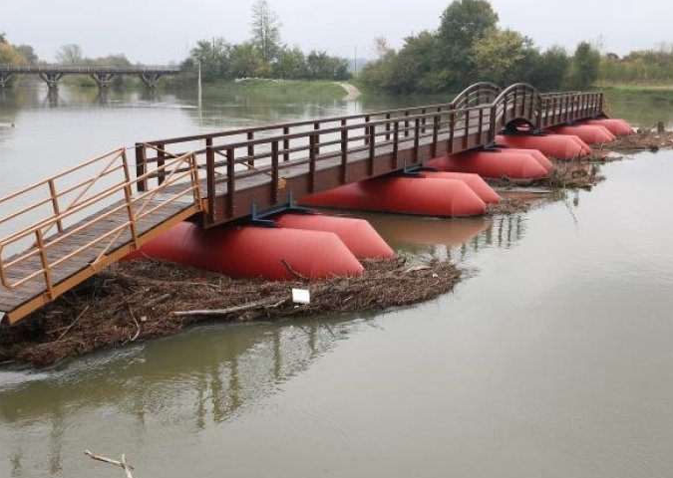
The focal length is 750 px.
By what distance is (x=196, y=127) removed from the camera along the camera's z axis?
43.2 m

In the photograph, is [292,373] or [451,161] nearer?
[292,373]

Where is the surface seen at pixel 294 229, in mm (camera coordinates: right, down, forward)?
(-679, -154, 12178)

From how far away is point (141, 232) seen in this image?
10101 mm

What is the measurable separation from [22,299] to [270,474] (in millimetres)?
3640

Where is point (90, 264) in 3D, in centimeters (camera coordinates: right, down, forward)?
(-306, 32, 932)

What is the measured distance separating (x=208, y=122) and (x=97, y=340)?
38.9 metres

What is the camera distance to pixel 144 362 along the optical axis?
30.3 ft

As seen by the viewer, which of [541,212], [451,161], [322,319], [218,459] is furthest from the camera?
[451,161]

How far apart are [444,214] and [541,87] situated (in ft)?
217

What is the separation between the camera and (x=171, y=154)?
11809 mm

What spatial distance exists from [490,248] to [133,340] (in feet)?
26.5

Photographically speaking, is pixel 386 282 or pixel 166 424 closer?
pixel 166 424

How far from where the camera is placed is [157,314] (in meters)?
10.1

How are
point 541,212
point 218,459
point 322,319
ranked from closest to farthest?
point 218,459
point 322,319
point 541,212

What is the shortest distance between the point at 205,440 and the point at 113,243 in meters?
3.34

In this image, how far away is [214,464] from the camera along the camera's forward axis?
7.14m

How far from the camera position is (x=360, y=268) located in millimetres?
11851

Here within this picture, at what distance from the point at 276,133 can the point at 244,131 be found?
2367 centimetres

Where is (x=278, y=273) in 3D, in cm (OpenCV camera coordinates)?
(-89, 53, 1155)

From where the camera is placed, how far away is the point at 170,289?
420 inches

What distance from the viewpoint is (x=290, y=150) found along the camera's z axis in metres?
13.8

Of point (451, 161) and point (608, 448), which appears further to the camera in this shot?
point (451, 161)
